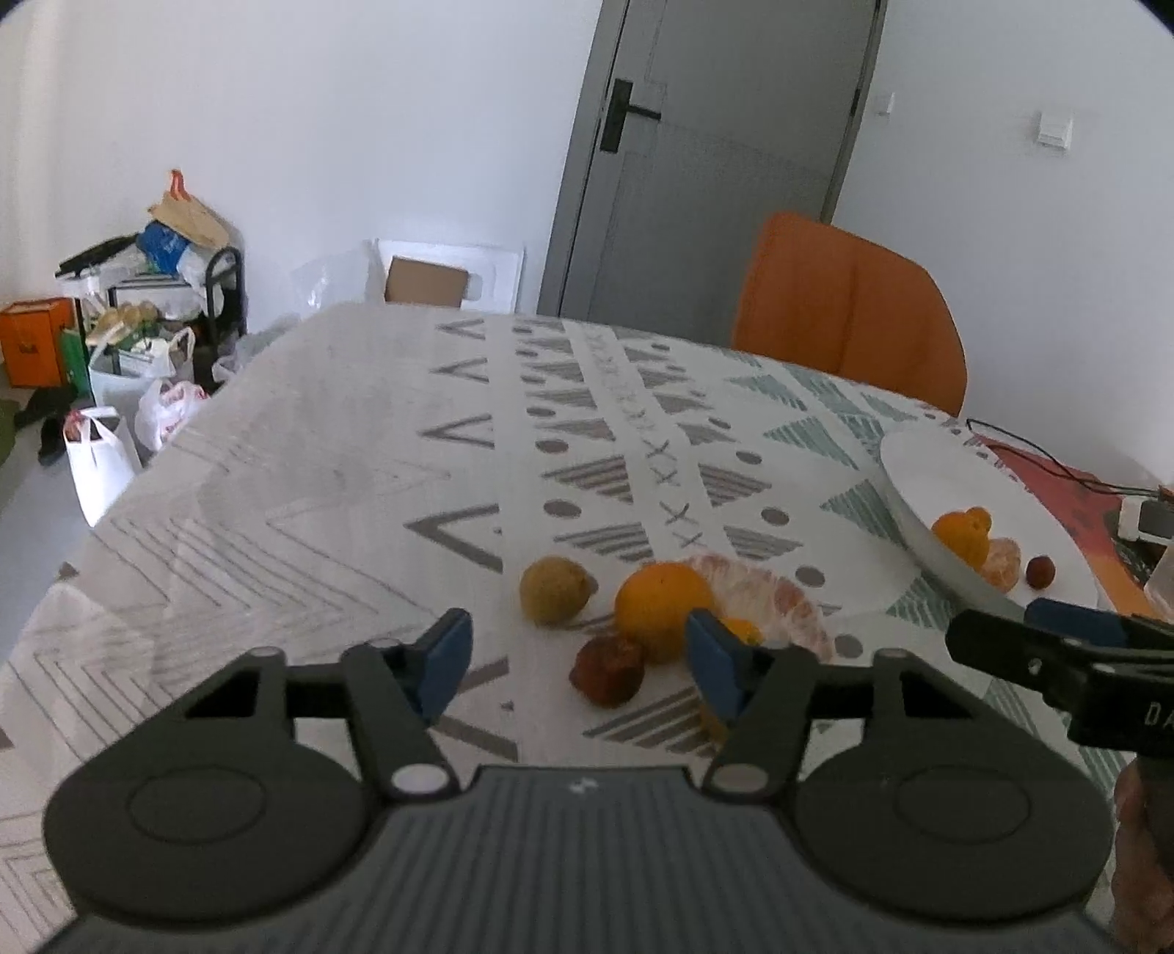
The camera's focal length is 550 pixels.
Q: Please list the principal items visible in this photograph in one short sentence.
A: The photograph shows a patterned tablecloth, several round fruit-like items, a white dish, a chair, a door, assorted bags and a black gripper.
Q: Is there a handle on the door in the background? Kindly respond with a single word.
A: Yes
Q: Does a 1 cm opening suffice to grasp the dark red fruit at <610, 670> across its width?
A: no
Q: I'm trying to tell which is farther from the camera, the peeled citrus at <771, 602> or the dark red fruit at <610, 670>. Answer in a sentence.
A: The peeled citrus is further.
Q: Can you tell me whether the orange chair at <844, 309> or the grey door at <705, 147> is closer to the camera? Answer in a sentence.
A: The orange chair is the nearer one.
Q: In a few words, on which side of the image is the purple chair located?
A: The chair is orange, on the right.
